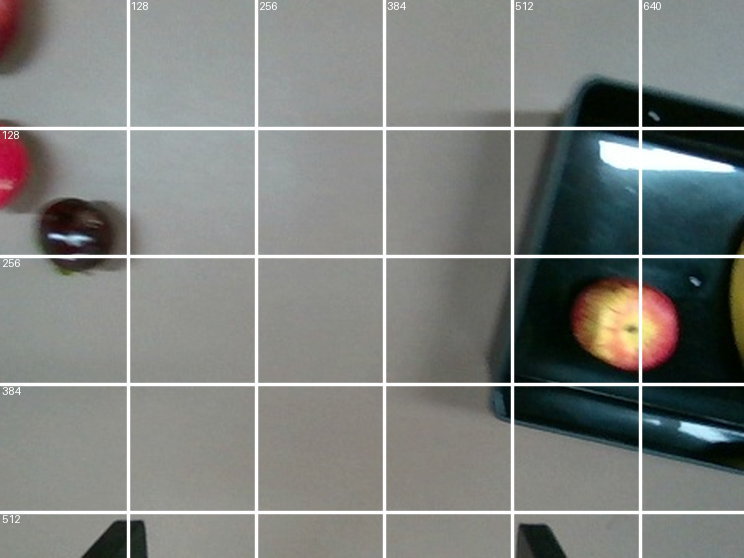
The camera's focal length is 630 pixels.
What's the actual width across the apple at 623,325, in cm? 8 centimeters
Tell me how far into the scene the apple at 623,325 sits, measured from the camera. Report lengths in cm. 47 centimeters
